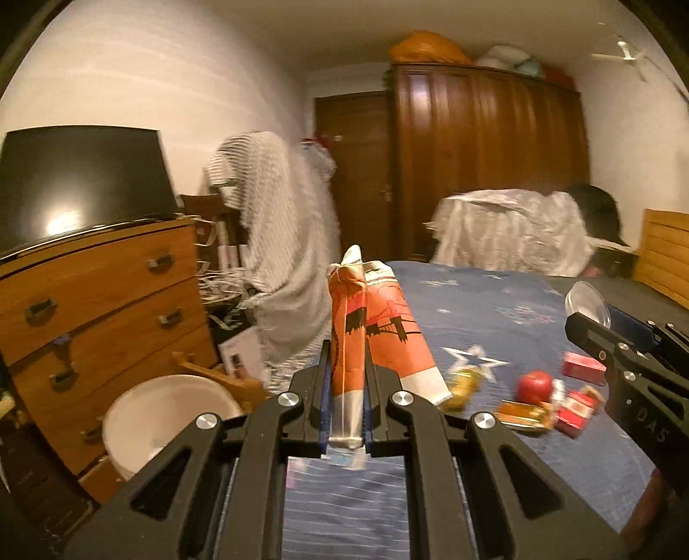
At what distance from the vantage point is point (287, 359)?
125.2 cm

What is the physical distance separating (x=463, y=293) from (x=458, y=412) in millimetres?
628

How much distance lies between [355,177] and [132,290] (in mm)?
2351

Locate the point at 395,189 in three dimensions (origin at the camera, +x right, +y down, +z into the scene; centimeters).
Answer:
(46.4, -95.8, 244.4)

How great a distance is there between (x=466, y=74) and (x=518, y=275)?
5.956 feet

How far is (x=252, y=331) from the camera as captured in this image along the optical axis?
3.497 ft

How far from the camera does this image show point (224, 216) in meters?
1.350

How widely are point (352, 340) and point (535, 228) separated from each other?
1.780 m

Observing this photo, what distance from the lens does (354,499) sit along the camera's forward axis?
21.3cm

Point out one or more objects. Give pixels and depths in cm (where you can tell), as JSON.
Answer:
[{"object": "dark wardrobe", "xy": [487, 164], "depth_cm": 174.8}, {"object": "white bucket", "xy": [168, 414], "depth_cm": 36.5}, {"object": "wooden dresser", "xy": [99, 302]}, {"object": "wooden headboard", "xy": [665, 254]}, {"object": "yellow wrapper", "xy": [463, 384], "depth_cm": 37.9}, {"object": "chair", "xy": [280, 241], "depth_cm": 131.5}]

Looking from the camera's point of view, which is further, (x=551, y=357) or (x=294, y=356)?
(x=294, y=356)

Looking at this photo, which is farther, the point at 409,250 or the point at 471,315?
the point at 409,250

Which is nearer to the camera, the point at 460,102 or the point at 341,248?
the point at 460,102

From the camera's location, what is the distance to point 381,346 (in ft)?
0.440

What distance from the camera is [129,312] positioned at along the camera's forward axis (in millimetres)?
540

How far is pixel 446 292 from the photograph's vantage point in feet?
3.007

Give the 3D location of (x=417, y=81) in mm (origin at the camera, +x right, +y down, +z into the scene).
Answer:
(588, -1740, 1674)

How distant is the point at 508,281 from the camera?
1039 millimetres
